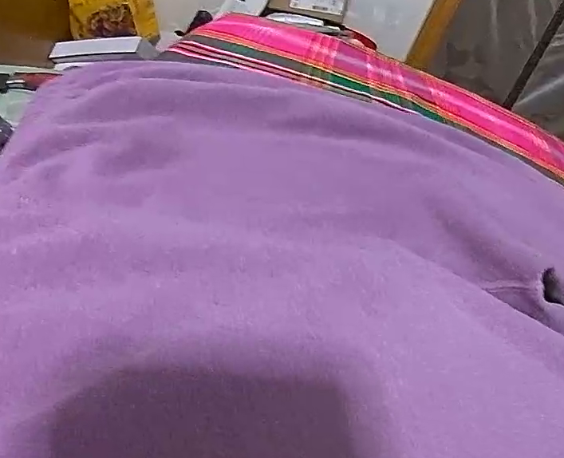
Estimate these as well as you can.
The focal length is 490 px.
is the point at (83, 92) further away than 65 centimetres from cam No.
